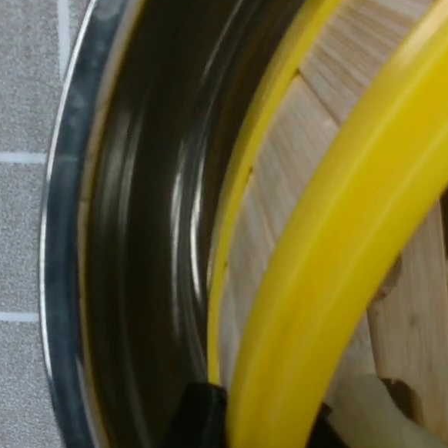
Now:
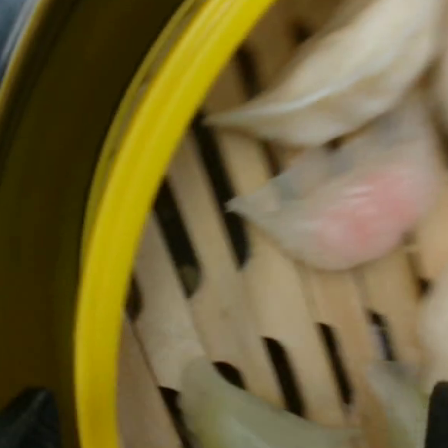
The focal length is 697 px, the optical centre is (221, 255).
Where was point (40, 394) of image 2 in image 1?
on the gripper
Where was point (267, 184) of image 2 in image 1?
moved
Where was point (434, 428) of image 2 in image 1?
on the gripper
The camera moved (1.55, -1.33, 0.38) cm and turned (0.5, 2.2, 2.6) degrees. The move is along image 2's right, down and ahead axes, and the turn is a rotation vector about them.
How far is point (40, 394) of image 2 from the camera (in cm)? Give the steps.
Match in image 1: it moves with the camera, so can't triangulate
Depth ≈ 11.0 cm
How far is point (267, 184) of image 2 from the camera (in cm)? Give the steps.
Match in image 1: it moved, so can't triangulate
Depth ≈ 15.2 cm
